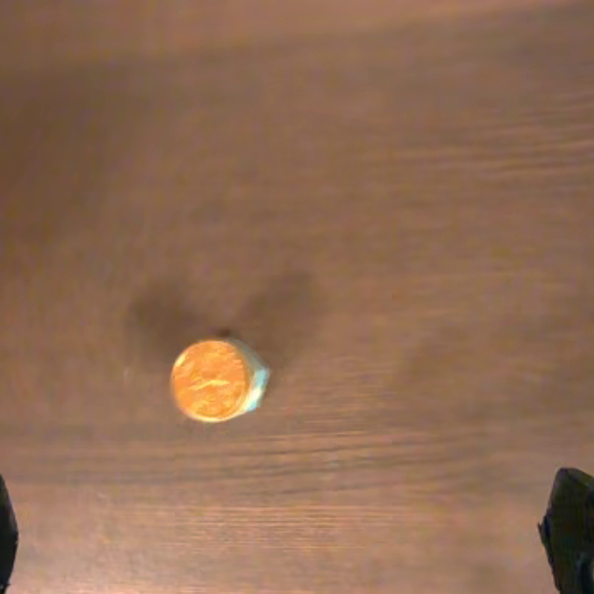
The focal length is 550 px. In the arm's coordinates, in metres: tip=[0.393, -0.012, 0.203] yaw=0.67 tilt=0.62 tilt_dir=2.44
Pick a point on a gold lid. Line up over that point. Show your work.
Gold lid: pixel (209, 374)
Going straight down, the gripper lands at: (336, 426)
Offset right in the picture ≈ -0.059 m
Offset up in the picture ≈ 0.027 m
Picture right, in the arm's axes = (cos(yaw), sin(yaw)) = (cos(0.67), sin(0.67)) = (0.784, 0.621)
Picture up, in the arm's axes = (-sin(yaw), cos(yaw)) = (-0.621, 0.784)
Move = offset right × picture right + offset up × picture up = -0.059 × (0.784, 0.621) + 0.027 × (-0.621, 0.784) = (-0.063, -0.015) m
New position = tip + move = (0.393, -0.012) + (-0.063, -0.015) = (0.330, -0.027) m
Length of the move = √((-0.063)² + (-0.015)²) = 0.065 m
Lined up already (within 0.02 m)? 0.065 ≥ 0.02, so no
